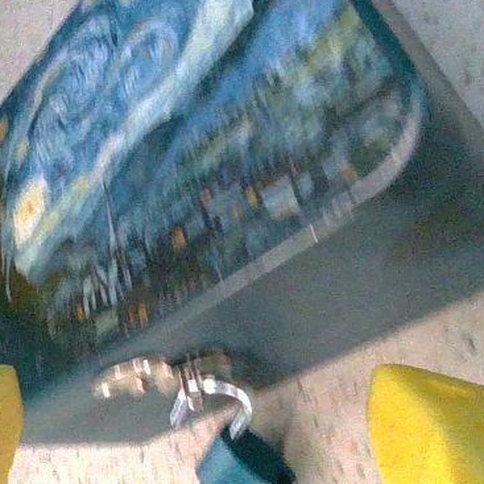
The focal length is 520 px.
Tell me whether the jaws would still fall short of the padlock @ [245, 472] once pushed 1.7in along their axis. No.
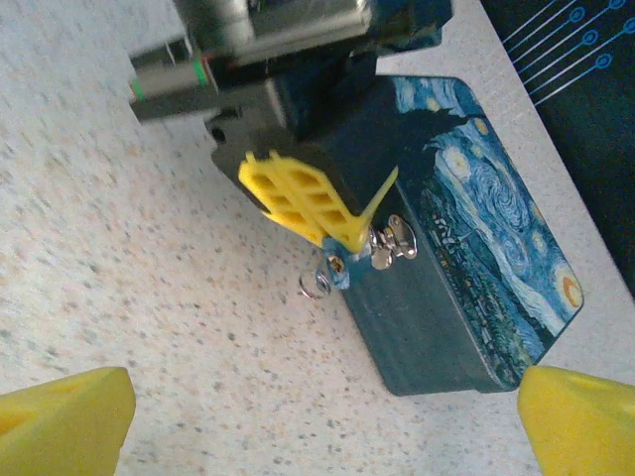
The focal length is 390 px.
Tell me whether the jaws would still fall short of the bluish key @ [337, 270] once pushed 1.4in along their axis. Yes.
